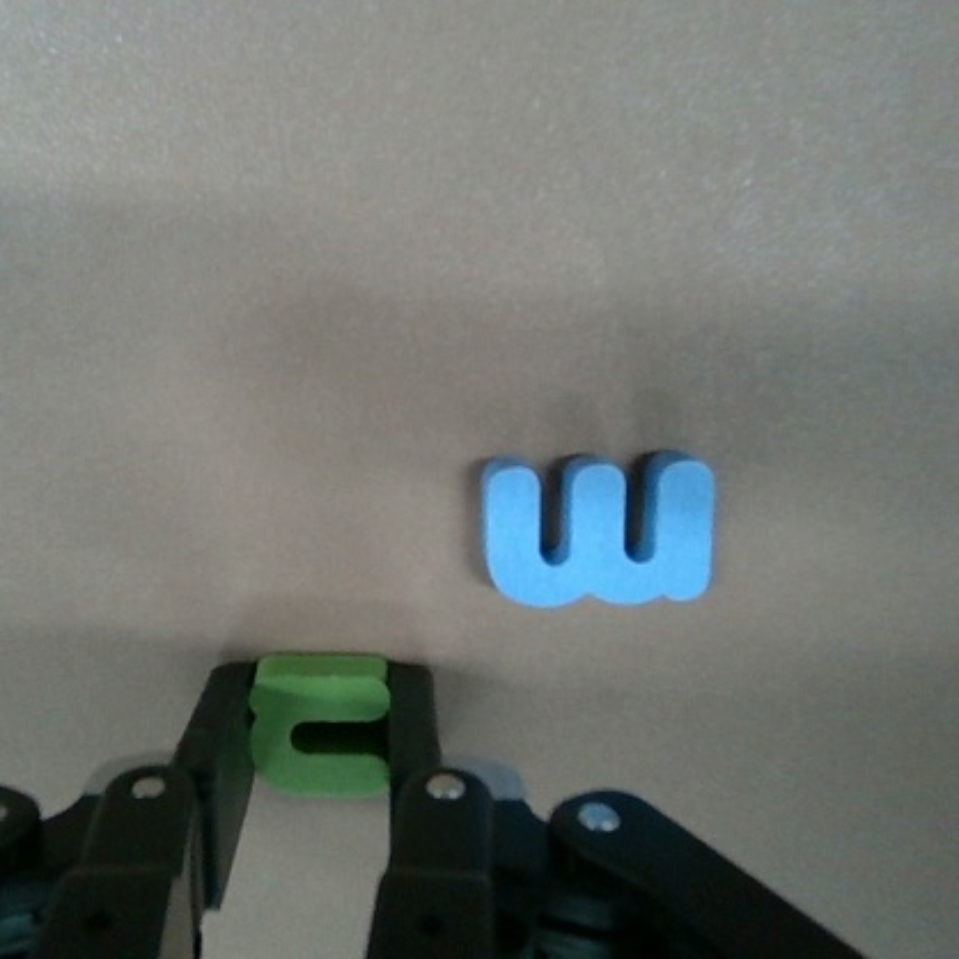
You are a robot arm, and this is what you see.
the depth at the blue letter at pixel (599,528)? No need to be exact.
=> 143 mm
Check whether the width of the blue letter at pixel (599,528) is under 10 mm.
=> No
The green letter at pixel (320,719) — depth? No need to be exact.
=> 150 mm
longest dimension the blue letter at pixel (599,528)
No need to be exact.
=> 37 mm
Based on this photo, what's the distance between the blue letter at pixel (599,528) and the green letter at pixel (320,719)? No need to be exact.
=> 56 mm
